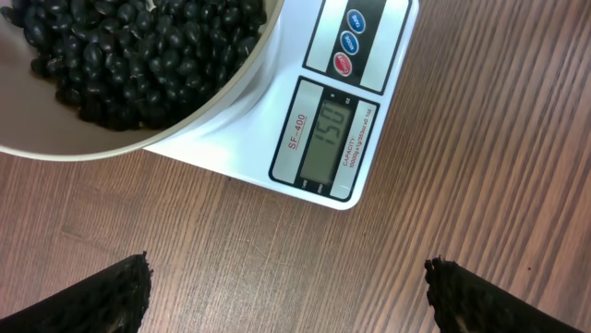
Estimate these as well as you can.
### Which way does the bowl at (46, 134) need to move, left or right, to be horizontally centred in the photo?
Right.

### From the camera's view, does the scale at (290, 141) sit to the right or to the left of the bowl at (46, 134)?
Right.

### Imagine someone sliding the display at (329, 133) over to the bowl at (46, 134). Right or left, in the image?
Left.

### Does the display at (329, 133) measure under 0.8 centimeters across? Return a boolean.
False

